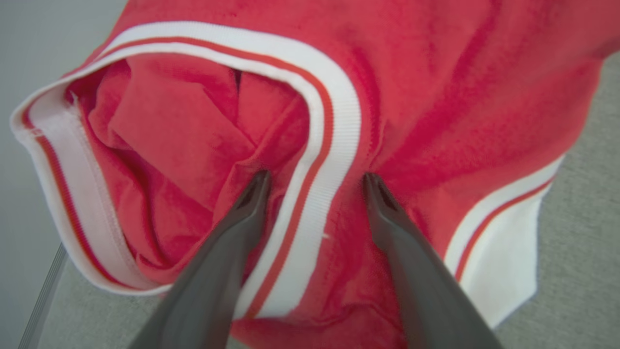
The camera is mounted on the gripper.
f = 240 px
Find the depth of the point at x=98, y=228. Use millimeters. 99
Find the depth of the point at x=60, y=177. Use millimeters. 95
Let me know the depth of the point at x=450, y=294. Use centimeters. 5.7
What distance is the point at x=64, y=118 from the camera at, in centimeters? 10.0
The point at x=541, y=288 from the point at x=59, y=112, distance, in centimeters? 22.1
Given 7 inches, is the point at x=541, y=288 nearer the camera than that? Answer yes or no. Yes
